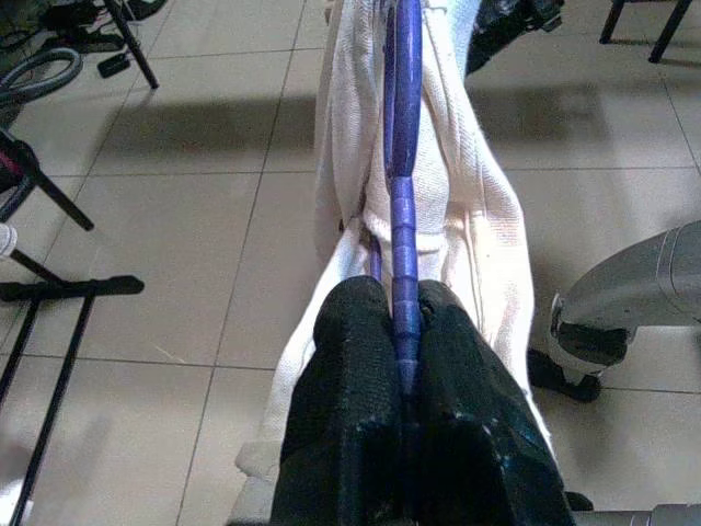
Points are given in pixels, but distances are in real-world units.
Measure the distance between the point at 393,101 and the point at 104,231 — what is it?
3.944ft

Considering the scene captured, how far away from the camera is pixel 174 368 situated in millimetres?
935

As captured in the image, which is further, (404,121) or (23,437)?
(23,437)

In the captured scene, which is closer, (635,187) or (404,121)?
(404,121)

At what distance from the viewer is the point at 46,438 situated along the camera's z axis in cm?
89.0

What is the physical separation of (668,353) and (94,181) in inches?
55.84

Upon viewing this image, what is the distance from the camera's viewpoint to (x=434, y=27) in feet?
0.409

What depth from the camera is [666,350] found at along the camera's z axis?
0.858 m

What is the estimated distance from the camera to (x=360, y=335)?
7.1 cm

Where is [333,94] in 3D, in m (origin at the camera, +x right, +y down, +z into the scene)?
(-0.006, -0.057, 0.145)

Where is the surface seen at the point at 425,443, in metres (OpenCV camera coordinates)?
(0.010, 0.024, 0.062)

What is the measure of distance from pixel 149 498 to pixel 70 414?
25.2cm

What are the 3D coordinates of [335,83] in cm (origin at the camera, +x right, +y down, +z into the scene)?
(-0.5, -6.0, 14.3)

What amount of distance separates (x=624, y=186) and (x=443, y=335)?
3.900 feet

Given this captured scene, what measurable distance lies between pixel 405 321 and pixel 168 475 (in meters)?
0.929

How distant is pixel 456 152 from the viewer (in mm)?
135

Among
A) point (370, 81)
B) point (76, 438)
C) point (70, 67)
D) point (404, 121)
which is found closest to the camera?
point (404, 121)

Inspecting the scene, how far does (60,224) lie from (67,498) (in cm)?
66.6

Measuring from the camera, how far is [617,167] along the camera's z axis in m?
1.081

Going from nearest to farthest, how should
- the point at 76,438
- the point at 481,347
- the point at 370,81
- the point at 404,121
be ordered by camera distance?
1. the point at 481,347
2. the point at 404,121
3. the point at 370,81
4. the point at 76,438

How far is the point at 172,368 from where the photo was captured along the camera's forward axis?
93.6 cm

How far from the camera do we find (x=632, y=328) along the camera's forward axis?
59.3 centimetres

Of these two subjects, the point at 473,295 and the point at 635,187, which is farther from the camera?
the point at 635,187
